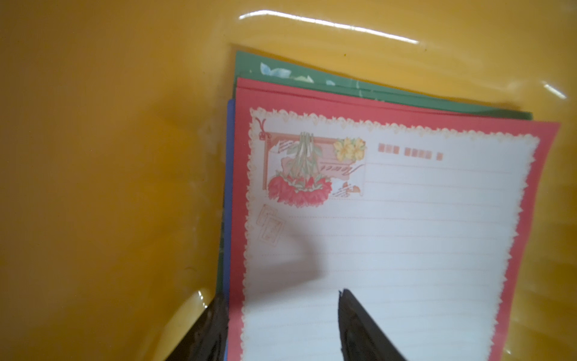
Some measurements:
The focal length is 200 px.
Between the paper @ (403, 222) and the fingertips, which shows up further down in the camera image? the fingertips
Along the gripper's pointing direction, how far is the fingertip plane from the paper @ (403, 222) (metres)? 0.025
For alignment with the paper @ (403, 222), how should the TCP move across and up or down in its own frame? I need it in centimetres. right by 6.4 / up by 2.3
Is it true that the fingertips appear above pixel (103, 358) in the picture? yes
